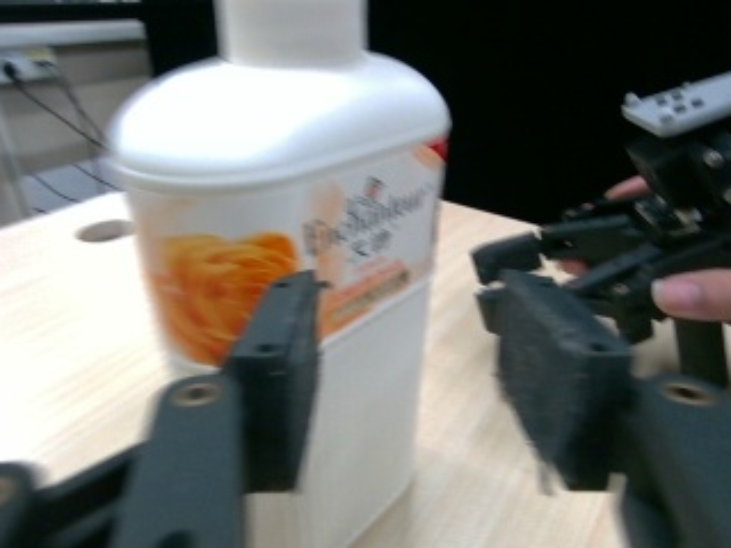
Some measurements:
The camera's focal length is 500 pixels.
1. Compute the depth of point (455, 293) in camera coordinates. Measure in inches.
14.9 inches or so.
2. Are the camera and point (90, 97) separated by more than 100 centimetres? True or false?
True.
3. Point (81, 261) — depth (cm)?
Its depth is about 41.6 centimetres.
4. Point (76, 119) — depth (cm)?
The camera is 150.1 centimetres from point (76, 119).
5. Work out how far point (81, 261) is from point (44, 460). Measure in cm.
I'd say 20.8 centimetres.
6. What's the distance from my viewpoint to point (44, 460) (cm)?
Looks like 25.3 centimetres.
